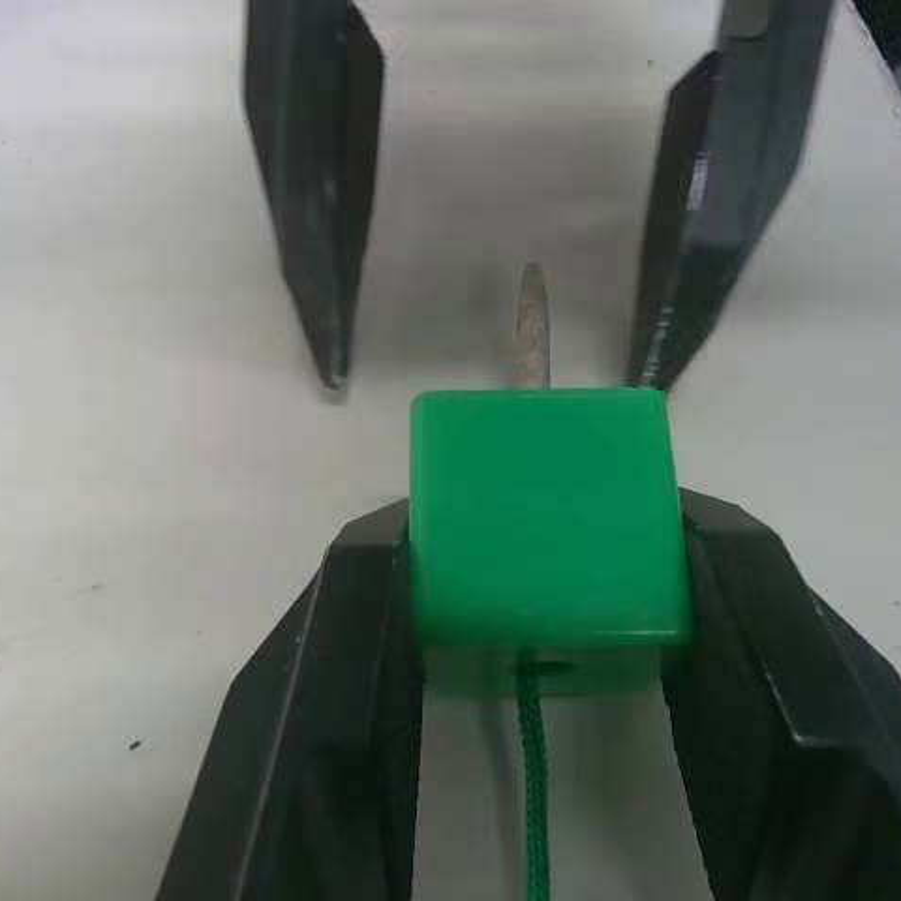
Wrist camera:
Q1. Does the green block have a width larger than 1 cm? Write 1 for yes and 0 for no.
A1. 1

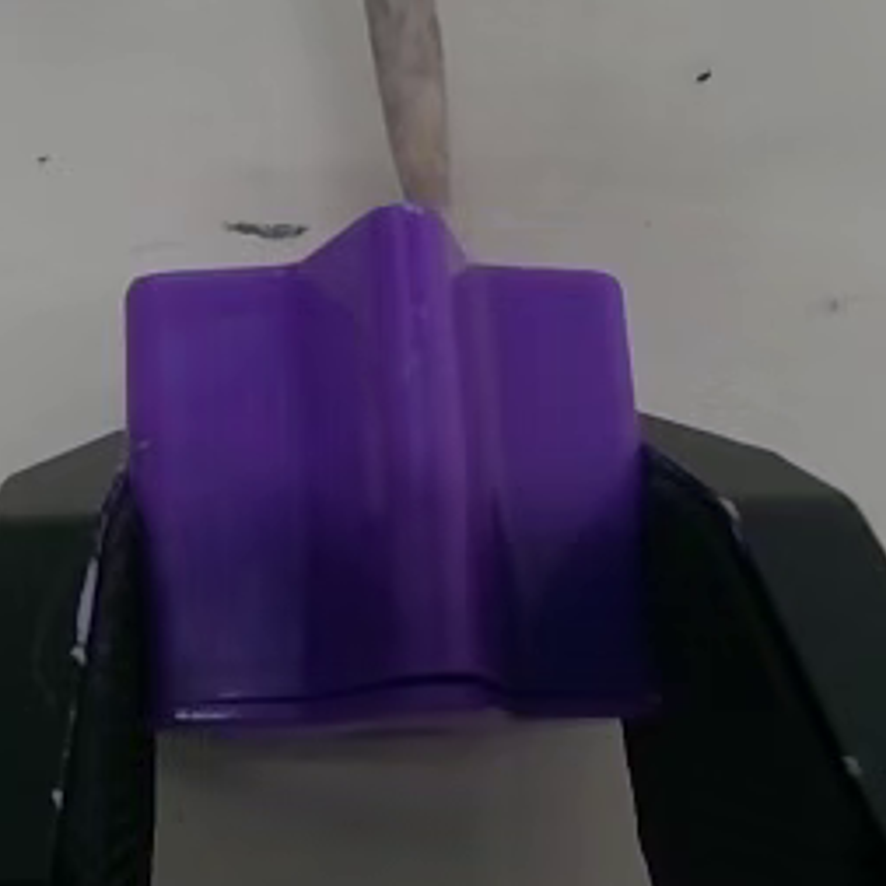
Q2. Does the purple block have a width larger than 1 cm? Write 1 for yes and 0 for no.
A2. 1

